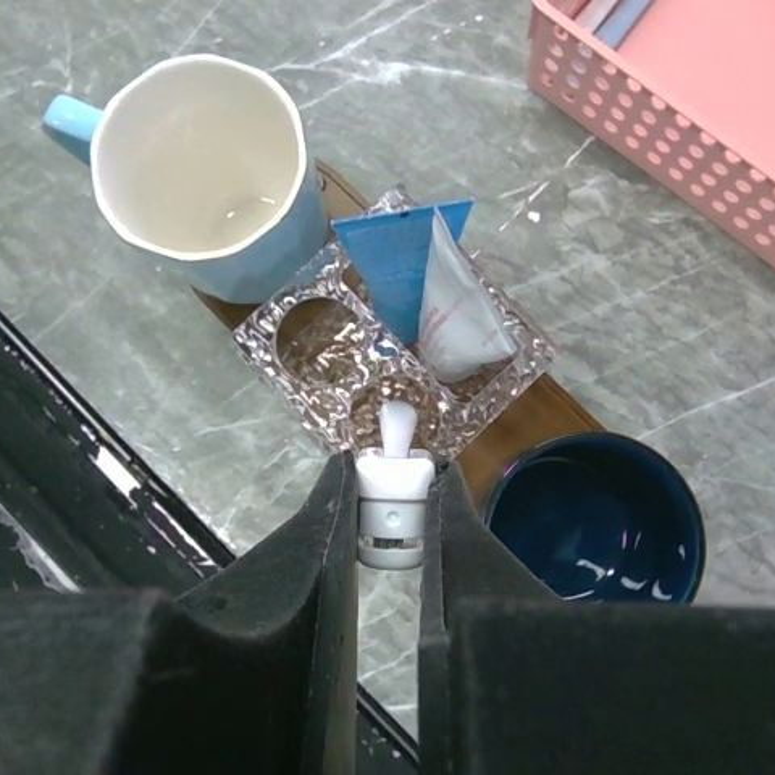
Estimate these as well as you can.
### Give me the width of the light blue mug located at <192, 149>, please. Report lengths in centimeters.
8.3

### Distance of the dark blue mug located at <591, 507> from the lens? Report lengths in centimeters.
35.6

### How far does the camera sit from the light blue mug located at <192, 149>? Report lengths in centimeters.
30.4

